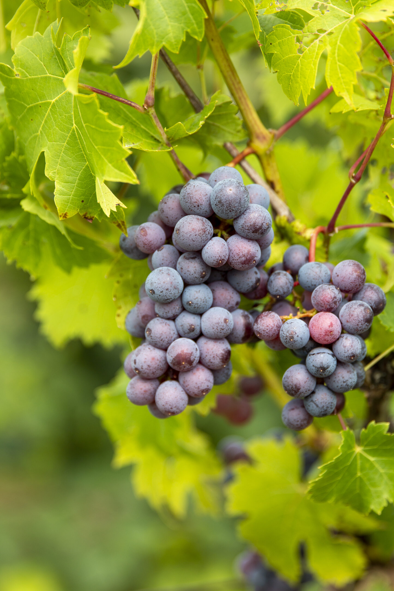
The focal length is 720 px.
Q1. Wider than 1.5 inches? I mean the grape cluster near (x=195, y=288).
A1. yep

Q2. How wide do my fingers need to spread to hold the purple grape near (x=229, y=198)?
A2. Just about 0.6 inches.

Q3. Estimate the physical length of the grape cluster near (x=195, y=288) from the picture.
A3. Roughly 4.0 inches at its longest.

